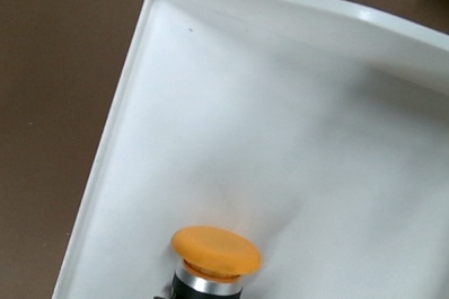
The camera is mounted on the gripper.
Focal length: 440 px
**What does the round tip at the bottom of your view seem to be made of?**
Rubber or silicone

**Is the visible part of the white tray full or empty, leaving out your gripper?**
Empty, apart from a tiny dark speck

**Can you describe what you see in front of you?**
I see the inside of a pale, smooth tray or bin with a raised rim, resting on or above a brown surface. At the bottom edge there is a round orange tip on a silver and black mount, which looks like my own suction gripper.

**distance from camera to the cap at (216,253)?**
Roughly 16.8 cm.

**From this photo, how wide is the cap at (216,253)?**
Approximately 3.7 cm.

